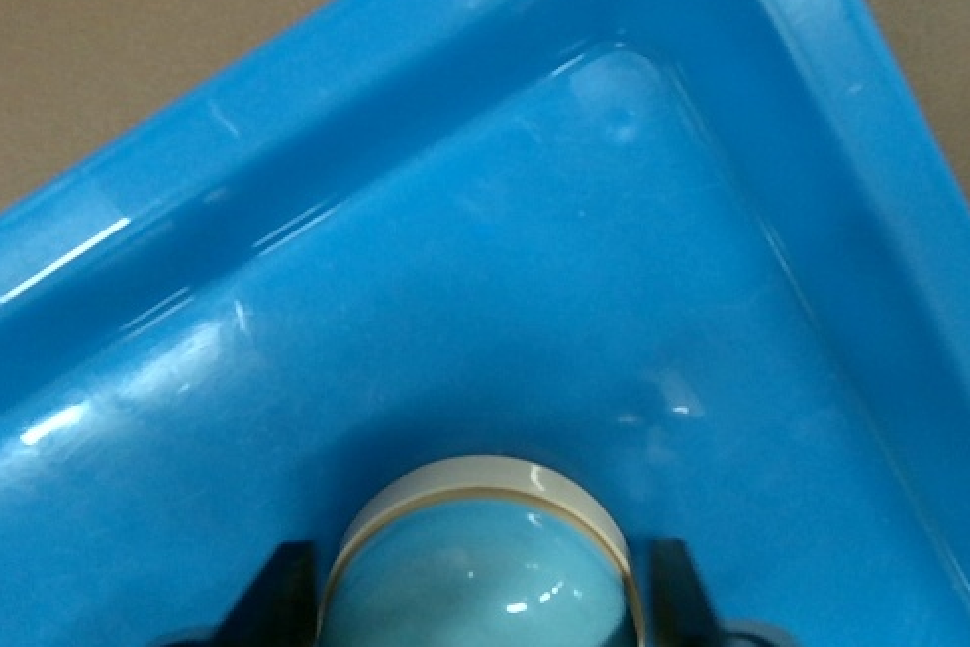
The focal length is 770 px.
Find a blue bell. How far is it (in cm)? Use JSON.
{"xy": [482, 608], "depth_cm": 12.5}
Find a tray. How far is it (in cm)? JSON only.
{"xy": [725, 50], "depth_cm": 13.1}
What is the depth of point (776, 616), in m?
0.162
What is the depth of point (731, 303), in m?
0.152
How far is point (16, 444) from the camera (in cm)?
15.3
